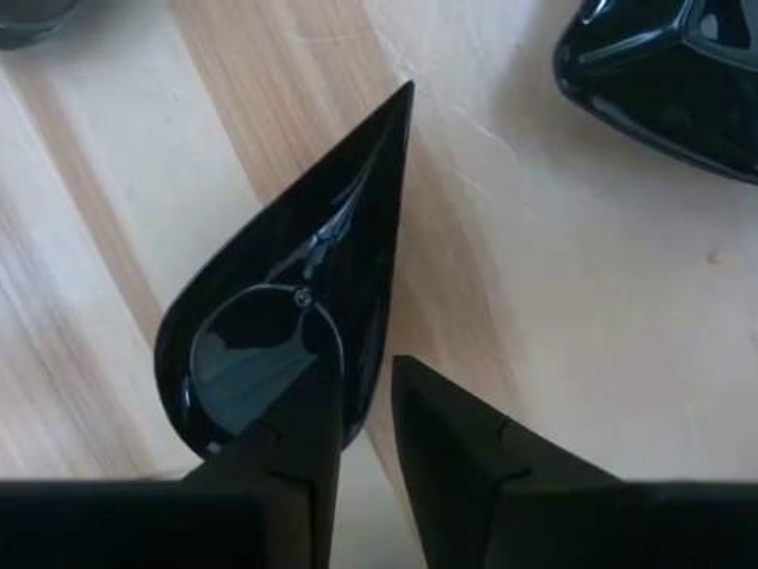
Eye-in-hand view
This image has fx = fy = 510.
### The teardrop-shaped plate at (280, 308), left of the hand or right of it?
Left.

